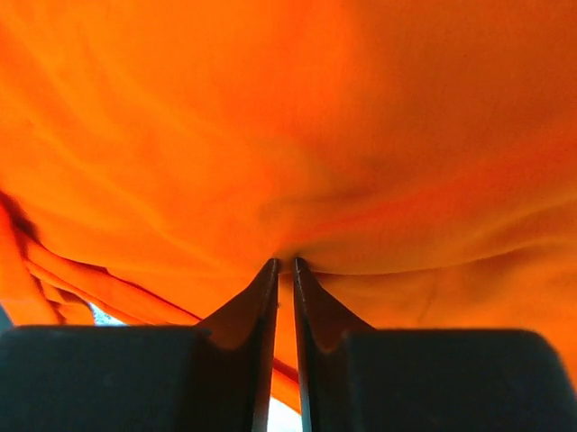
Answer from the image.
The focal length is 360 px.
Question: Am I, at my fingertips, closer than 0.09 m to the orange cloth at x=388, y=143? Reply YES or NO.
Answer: YES

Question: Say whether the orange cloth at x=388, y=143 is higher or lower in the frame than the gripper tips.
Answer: higher

